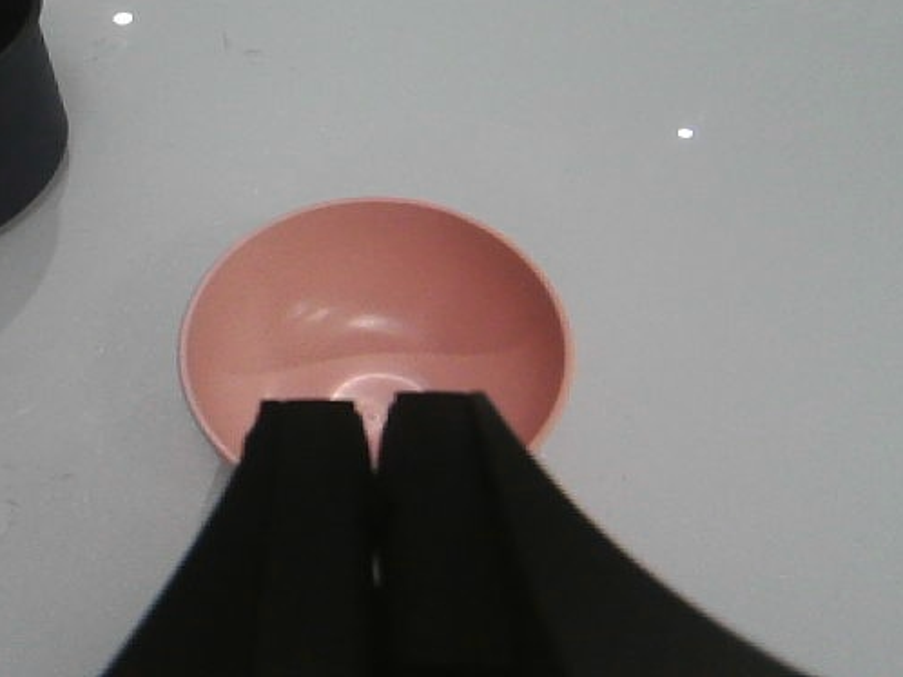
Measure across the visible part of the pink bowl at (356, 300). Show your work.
Real span ≈ 14.9 cm
Edges: (182, 335), (562, 317)
Span in the image = √((562 - 182)² + (335 - 317)²) = 380 px
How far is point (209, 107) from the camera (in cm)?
50.6
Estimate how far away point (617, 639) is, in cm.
6.8
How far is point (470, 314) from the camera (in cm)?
37.9
